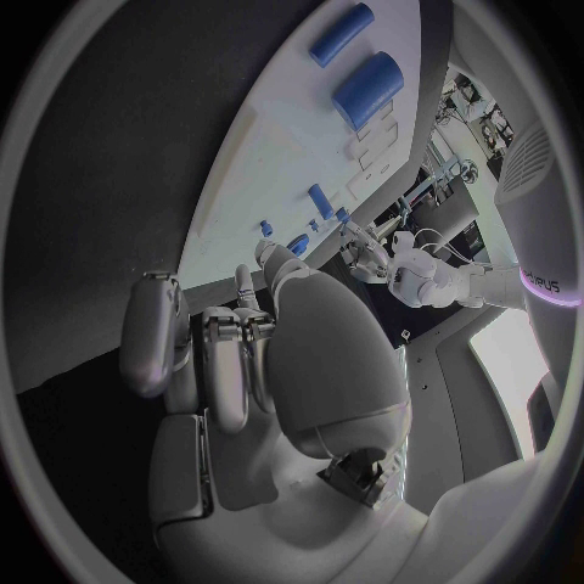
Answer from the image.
In terms of depth, which comes first from the camera: the spot at (218, 264) or the spot at (251, 194)? Answer: the spot at (251, 194)
between the spot at (411, 157) and the spot at (427, 206) which is further from camera Answer: the spot at (427, 206)
From the viewpoint of this shot, is the spot at (313, 219) under 5 inches away? Answer: no
What is the distance between the camera and the spot at (275, 145) in inches? Answer: 4.3 inches
Depth of the spot at (269, 230) from the viewer in inches? Answer: 7.4 inches
Measure the spot at (313, 219) to the spot at (275, 145), straight line. [inches] Answer: 8.0 inches
